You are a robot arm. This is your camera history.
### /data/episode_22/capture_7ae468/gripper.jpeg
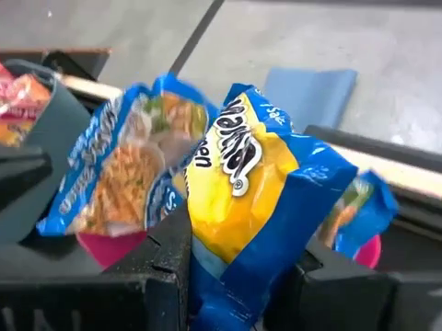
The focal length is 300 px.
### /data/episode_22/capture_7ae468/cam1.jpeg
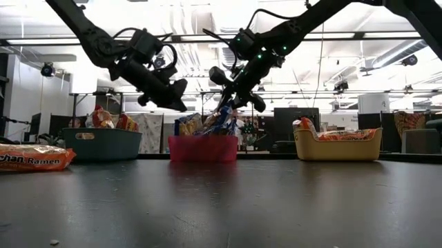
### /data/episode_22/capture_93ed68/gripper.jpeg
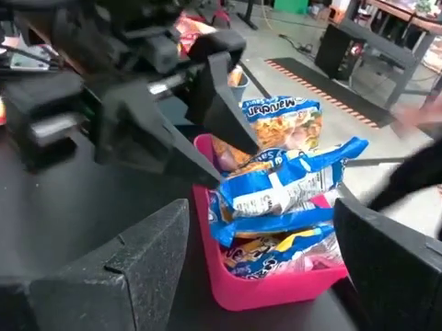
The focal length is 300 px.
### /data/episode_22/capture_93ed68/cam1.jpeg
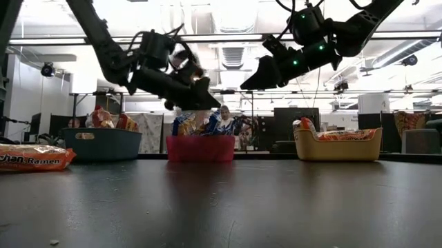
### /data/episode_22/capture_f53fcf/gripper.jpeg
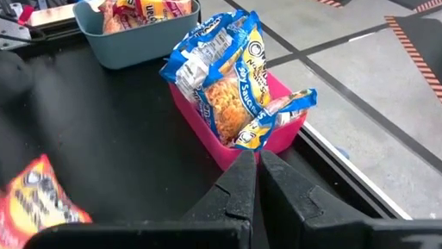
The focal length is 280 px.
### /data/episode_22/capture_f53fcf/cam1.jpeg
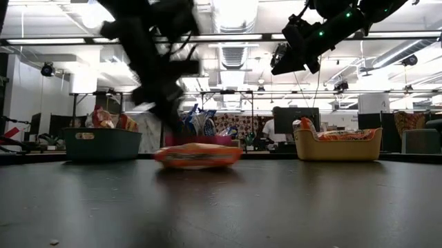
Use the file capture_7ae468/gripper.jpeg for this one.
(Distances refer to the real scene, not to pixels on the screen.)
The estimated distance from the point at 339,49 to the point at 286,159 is 54 inches.
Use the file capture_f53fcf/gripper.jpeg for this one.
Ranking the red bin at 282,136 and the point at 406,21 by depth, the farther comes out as the point at 406,21.
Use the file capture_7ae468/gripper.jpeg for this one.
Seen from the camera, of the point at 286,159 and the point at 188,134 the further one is the point at 188,134.
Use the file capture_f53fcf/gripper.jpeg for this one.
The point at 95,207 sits 13 inches from the camera.
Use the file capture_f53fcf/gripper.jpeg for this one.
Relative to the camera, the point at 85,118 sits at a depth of 17 inches.
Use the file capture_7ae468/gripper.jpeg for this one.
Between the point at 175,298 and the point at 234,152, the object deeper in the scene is the point at 234,152.
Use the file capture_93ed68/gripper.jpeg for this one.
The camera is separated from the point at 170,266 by 3 inches.
